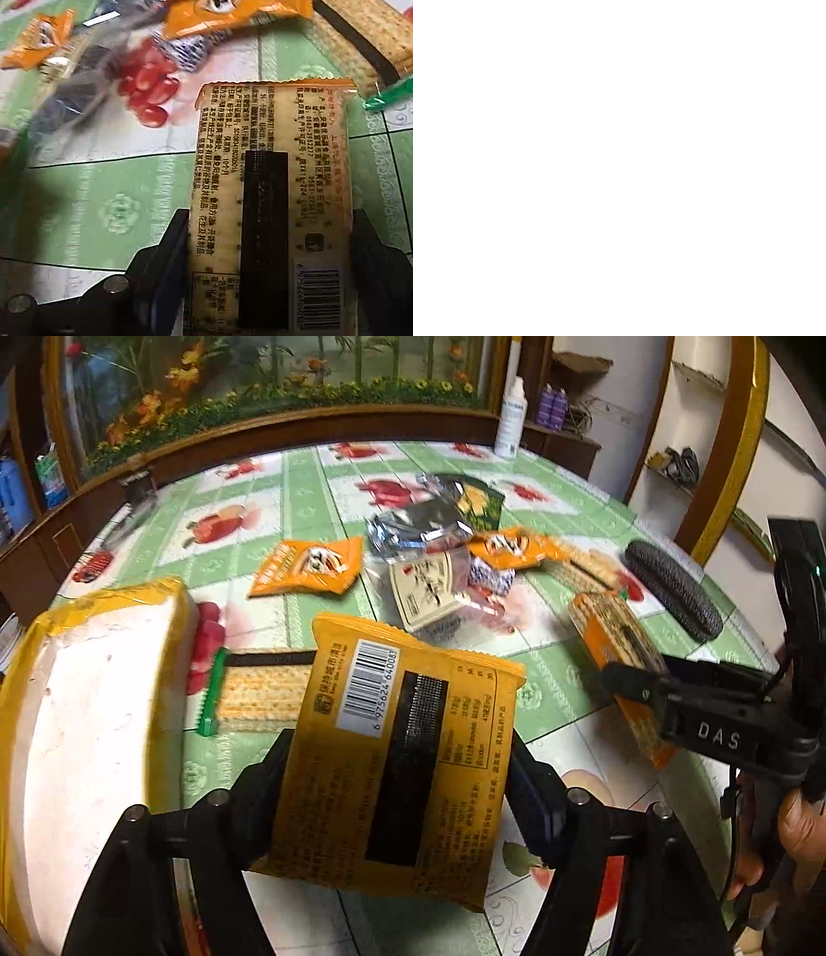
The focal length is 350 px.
> Which is at less depth: the surface at (323,106) or the surface at (110,99)?
I'd say the surface at (323,106).
> Which is at less depth: the surface at (159,137) or the surface at (208,116)?
I'd say the surface at (208,116).
> Which is at less depth: the surface at (194,229) or the surface at (262,1)?
I'd say the surface at (194,229).
> Depth estimate for the surface at (326,188), please.
About 107mm.
